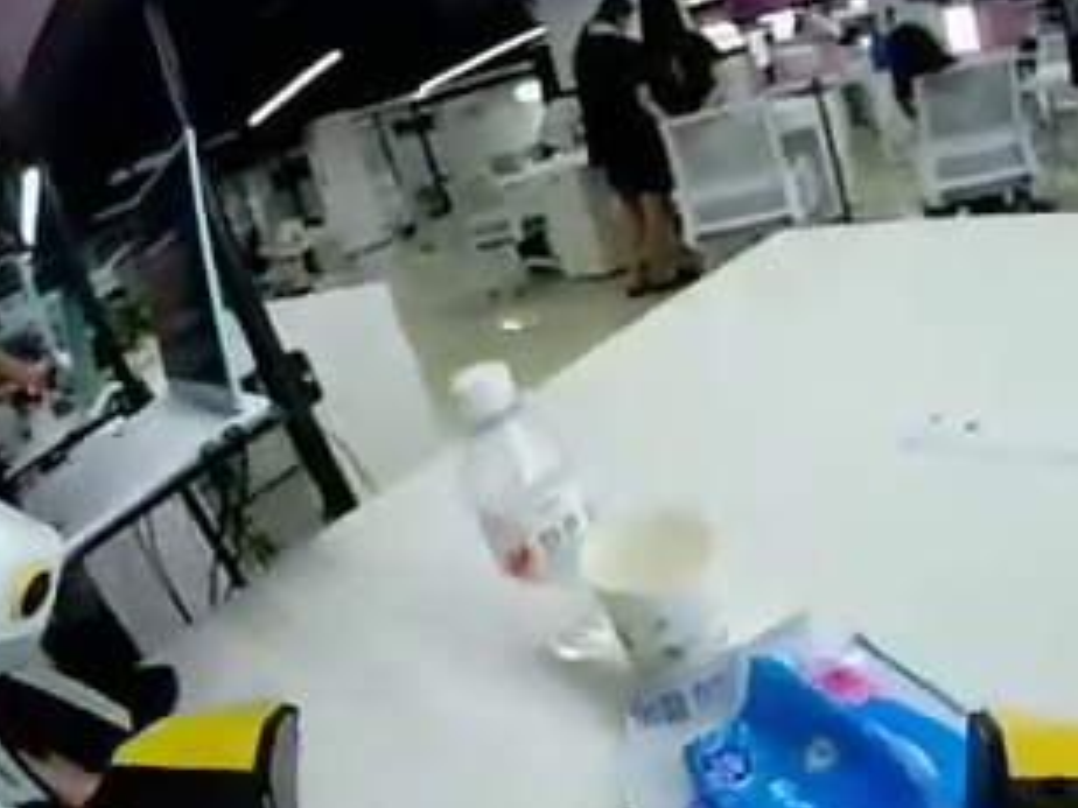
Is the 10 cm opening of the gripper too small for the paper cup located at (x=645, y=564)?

No.

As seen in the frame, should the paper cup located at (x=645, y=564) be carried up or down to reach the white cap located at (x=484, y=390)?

Up.

